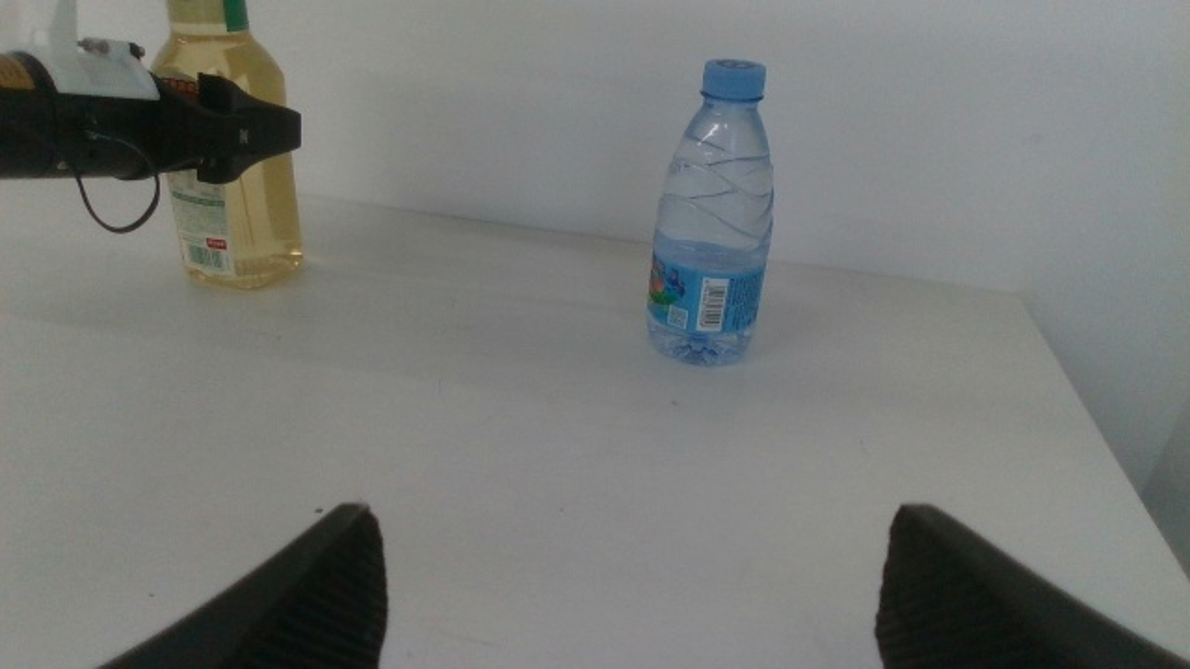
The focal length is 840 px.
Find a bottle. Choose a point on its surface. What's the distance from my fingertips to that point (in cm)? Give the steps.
Where the fingertips would meet: at (641, 558), depth ≈ 11.9 cm
Bottle: at (713, 233), depth ≈ 45.5 cm
Ahead = object depth - fingertip depth = 45.5 - 11.9 = 33.6 cm
Right of the fingertips ≈ 5.8 cm
Down from the fingertips ≈ -8.6 cm
Straight-line distance = √(ahead² + right² + down²) = √(33.6² + 5.8² + (-8.6)²) = 35.2 cm
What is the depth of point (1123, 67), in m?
0.540
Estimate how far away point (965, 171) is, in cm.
59.0
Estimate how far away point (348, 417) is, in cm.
42.7
